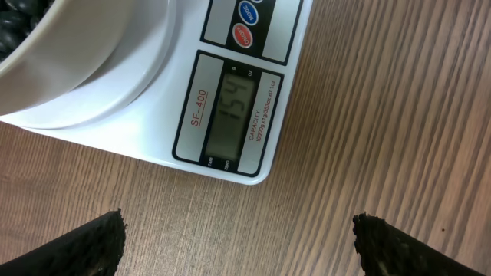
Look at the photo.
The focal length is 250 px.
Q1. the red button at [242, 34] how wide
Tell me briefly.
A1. Around 1.5 centimeters across.

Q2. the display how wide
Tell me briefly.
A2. Around 2.2 centimeters across.

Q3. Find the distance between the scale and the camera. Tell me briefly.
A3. About 15.0 centimeters.

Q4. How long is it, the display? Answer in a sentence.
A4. It's about 5.1 centimeters long.

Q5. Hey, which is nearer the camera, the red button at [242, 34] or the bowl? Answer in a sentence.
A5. It's the bowl.

